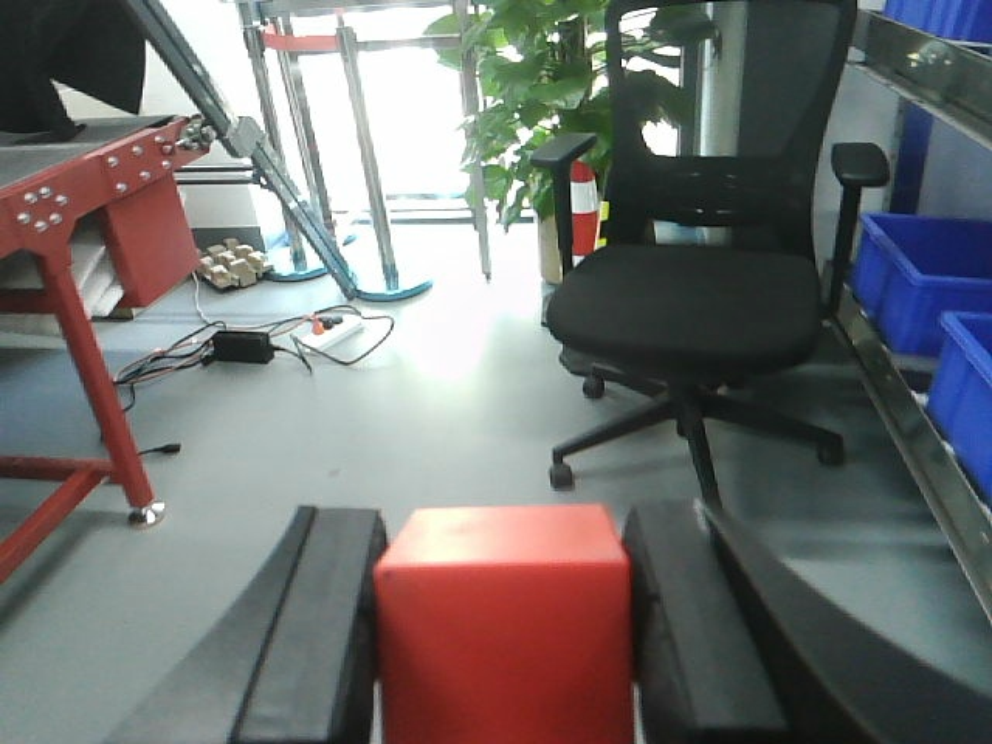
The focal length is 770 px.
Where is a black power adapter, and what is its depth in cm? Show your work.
Pixel: (245, 343)
Opposite edges: (214, 345), (274, 349)
Size in the image = sqrt((274 - 214)^2 + (349 - 345)^2) = 60 px
True size: about 18.2 cm
Distance = focal length * true size / size in the image = 770 * 18.2 / 60 = 233.6 cm
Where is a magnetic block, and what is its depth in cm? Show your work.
Pixel: (502, 636)
Opposite edges: (377, 626), (632, 623)
Size in the image = sqrt((632 - 377)^2 + (626 - 623)^2) = 255 px
True size: about 3.0 cm
Distance = focal length * true size / size in the image = 770 * 3.0 / 255 = 9.1 cm
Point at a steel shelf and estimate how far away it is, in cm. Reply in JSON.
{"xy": [909, 425], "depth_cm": 122.4}
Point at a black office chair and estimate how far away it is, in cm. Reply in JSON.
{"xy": [688, 304], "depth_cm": 136.0}
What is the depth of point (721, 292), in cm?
138.9
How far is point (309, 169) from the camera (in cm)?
246.7
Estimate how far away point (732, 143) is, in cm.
179.8
